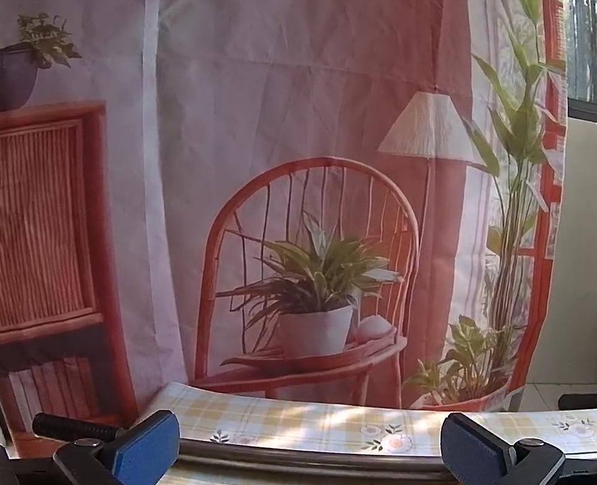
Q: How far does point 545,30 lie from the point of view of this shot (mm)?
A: 887 mm.
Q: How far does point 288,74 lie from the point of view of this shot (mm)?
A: 643 mm.
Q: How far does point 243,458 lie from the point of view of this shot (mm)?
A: 440 mm.
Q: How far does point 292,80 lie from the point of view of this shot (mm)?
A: 649 mm.
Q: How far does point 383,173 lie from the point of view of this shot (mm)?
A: 752 mm.
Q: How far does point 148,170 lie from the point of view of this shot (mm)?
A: 582 mm.
